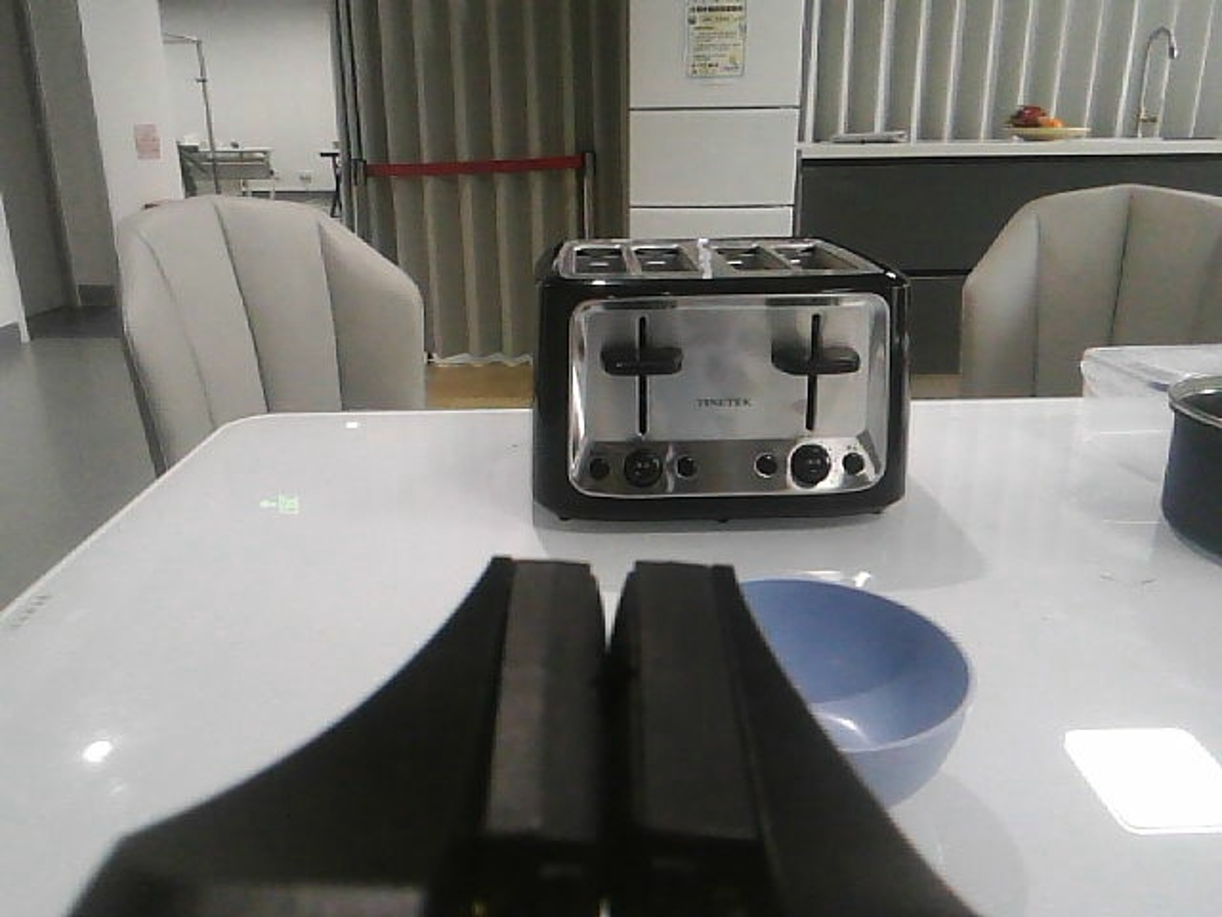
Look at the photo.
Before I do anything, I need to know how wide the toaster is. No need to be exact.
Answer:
25 centimetres
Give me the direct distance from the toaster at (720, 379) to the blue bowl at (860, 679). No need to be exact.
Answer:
24 centimetres
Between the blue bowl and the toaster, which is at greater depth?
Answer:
The toaster
